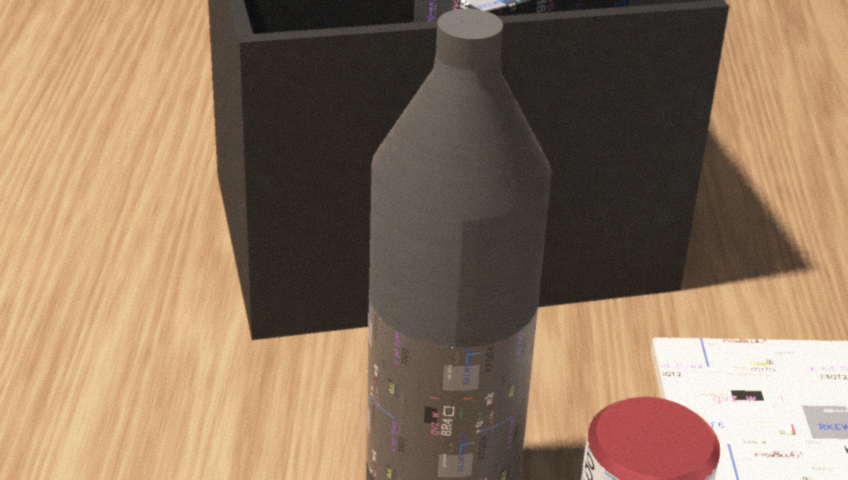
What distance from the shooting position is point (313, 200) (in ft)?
3.027

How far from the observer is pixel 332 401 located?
93.1cm

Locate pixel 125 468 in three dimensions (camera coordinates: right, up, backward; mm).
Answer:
(-176, -135, -876)

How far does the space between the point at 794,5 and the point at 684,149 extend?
50.6cm

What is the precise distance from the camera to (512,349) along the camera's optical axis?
75.1cm

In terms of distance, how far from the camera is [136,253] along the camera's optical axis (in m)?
1.050

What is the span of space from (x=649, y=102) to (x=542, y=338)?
0.173m

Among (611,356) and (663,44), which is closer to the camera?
(663,44)

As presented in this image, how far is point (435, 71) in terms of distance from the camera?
0.690 metres

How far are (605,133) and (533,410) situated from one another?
0.594ft

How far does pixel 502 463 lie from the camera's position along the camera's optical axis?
0.798 metres

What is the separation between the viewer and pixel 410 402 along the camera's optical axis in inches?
30.07

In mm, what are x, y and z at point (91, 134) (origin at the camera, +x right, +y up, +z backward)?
(-263, 84, -1176)

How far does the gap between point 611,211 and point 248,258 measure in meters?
0.241

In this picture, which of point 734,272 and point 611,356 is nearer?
point 611,356

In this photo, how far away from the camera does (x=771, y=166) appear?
46.20 inches

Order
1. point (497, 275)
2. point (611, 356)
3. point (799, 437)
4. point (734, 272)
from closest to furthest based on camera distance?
1. point (497, 275)
2. point (799, 437)
3. point (611, 356)
4. point (734, 272)

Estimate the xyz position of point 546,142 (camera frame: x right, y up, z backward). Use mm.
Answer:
(77, 62, -937)

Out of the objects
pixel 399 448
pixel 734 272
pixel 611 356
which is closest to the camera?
pixel 399 448

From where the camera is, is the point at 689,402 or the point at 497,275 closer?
the point at 497,275

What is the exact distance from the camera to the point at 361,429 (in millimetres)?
911

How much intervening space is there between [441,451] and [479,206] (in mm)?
154

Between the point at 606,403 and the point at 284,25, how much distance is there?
1.172ft
